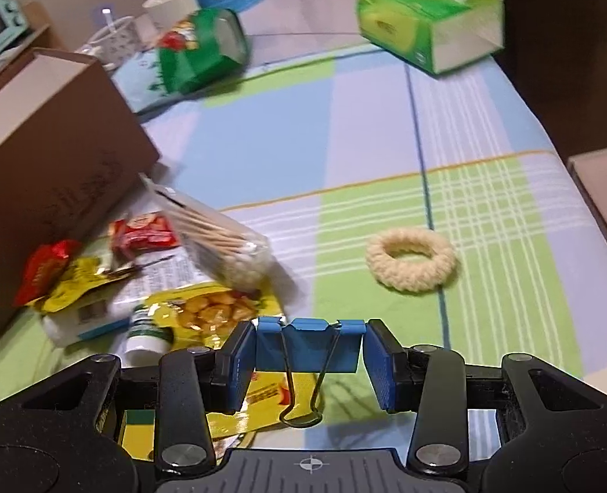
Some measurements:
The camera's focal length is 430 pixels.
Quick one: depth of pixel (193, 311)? about 247 mm
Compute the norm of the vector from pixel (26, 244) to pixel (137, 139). about 135 mm
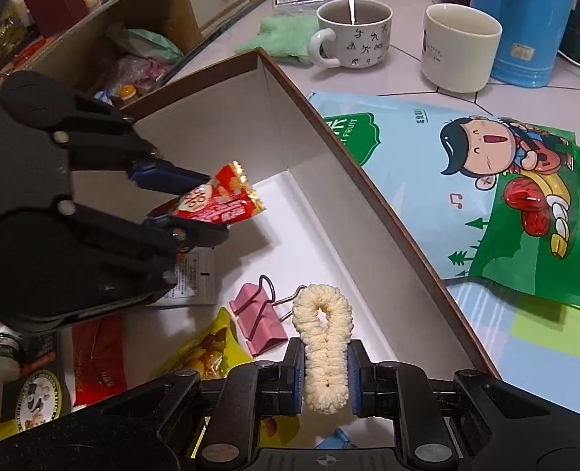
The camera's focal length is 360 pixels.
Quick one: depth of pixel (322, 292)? about 147 mm
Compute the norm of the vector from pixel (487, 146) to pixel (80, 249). about 239 mm
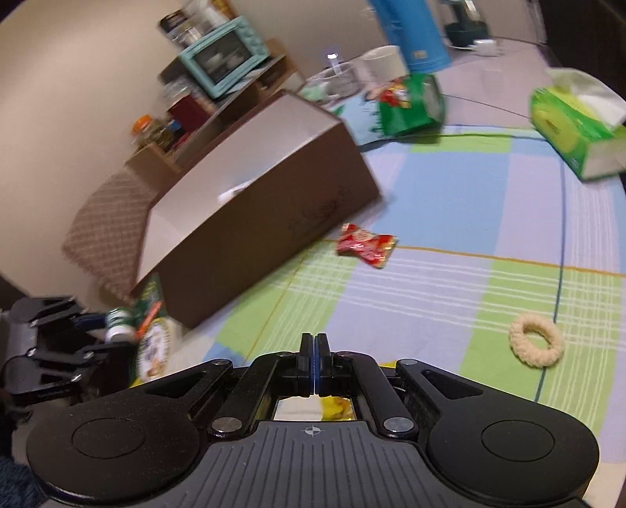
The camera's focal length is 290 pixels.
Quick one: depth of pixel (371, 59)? about 474 mm
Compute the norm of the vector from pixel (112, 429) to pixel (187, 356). about 379 mm
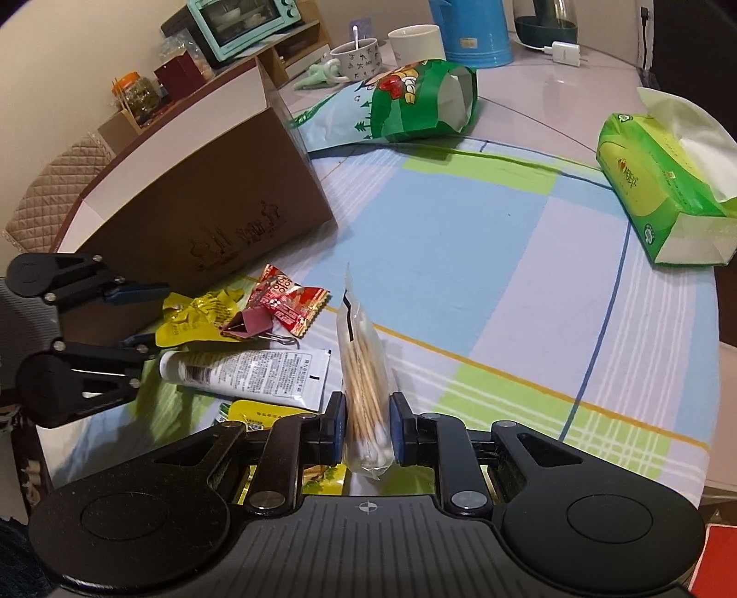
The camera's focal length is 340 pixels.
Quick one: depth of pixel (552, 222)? about 236 mm
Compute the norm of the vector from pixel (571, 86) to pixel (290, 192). about 439 mm
